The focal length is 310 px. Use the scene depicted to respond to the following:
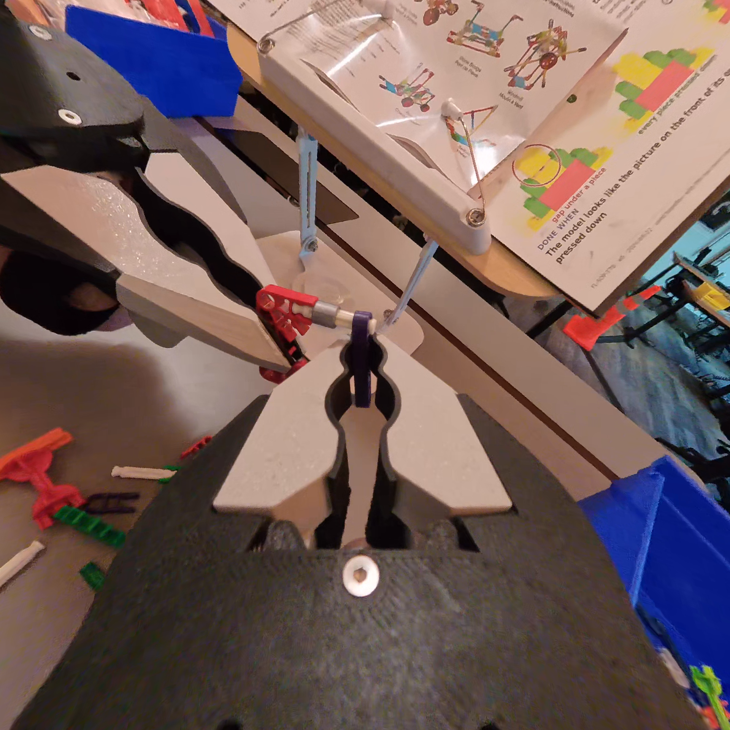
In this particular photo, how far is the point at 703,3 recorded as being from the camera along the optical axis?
0.196 m

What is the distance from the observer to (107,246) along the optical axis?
0.099 meters

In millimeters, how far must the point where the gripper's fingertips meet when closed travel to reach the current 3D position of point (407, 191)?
113

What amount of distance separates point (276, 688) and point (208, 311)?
0.106 m

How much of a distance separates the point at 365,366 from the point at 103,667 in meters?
0.103

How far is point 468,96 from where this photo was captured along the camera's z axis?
0.208 m

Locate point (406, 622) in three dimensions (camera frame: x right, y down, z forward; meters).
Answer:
(0.006, 0.037, 0.045)

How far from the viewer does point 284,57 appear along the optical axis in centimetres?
20.6

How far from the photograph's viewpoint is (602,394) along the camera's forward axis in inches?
96.43

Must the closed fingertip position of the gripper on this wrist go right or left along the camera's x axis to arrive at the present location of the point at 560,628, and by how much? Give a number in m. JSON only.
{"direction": "right", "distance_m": 0.028}

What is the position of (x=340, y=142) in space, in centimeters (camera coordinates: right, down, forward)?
(-1.7, -15.6, 21.5)

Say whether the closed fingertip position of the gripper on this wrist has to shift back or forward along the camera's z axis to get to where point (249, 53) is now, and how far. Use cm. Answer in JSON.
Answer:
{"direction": "forward", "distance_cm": 8.4}

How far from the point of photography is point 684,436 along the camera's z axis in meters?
2.615

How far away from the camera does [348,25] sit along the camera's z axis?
216mm

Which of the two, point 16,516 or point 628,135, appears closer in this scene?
point 16,516

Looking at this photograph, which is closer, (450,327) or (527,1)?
(527,1)

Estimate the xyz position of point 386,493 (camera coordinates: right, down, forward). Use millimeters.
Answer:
(5, 32, 75)

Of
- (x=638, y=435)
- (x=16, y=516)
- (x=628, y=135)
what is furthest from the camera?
(x=638, y=435)

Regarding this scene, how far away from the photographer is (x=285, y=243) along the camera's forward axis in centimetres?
38.6

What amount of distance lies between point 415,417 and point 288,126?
1211 mm

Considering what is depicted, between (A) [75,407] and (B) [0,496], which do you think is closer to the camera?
(B) [0,496]

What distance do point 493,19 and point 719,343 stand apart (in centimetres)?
639.1

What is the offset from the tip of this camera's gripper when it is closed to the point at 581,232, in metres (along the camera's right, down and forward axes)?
(0.134, -0.067, 0.038)

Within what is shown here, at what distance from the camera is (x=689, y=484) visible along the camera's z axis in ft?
0.826

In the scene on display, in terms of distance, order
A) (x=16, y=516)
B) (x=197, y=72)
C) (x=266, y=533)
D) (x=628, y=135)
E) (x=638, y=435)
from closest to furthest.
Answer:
1. (x=266, y=533)
2. (x=16, y=516)
3. (x=628, y=135)
4. (x=197, y=72)
5. (x=638, y=435)

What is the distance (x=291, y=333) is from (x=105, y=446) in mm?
155

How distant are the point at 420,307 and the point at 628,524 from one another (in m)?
0.314
